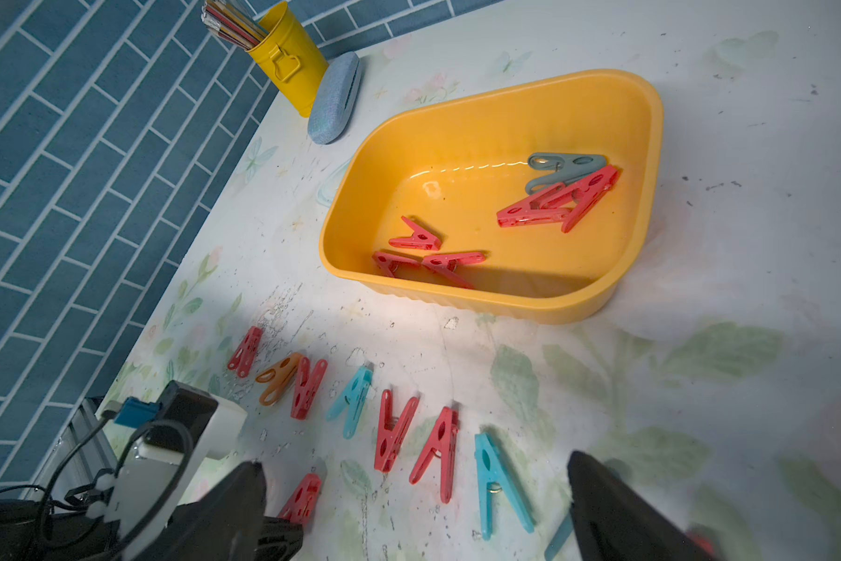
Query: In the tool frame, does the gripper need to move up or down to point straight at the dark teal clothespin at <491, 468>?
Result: Down.
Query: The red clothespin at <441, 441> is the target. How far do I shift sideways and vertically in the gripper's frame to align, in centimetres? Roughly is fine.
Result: 2 cm to the right and 10 cm down.
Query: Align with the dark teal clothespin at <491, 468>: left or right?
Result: Right.
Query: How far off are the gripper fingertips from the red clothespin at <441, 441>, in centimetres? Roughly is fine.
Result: 14 cm.
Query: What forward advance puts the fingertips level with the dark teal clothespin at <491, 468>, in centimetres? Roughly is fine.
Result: 7 cm.
